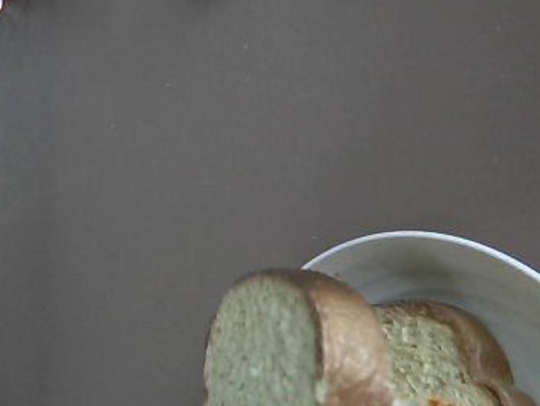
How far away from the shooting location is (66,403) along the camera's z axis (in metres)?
0.484

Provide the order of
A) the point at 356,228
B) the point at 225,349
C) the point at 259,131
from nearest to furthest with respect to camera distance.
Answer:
the point at 225,349
the point at 356,228
the point at 259,131

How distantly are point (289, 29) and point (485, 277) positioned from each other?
6.74 inches

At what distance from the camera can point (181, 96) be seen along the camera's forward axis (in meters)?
0.404

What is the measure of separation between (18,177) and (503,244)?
0.480 metres

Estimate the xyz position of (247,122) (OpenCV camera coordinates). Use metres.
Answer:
(-0.011, -0.041, 0.351)

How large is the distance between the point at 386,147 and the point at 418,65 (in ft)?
0.110

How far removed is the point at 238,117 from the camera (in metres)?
0.358

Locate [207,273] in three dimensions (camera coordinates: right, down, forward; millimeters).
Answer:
(-33, 37, 364)

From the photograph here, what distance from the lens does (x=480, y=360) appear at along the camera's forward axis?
0.688 feet

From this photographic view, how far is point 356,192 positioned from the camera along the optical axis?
0.938ft

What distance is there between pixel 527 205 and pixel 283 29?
0.159 meters

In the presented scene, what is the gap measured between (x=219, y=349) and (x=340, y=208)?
0.420ft

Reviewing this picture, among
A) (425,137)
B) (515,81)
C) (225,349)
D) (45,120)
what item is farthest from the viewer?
(45,120)

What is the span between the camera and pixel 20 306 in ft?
1.880

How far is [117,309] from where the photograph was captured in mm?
440

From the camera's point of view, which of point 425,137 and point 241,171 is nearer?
point 425,137

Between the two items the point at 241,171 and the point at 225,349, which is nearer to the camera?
the point at 225,349

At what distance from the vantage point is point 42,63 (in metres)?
0.587

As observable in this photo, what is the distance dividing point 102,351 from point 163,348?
0.077 meters

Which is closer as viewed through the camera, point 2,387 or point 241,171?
point 241,171

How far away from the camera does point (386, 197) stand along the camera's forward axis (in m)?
0.273

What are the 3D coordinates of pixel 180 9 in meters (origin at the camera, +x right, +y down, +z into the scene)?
(-0.053, -0.114, 0.416)
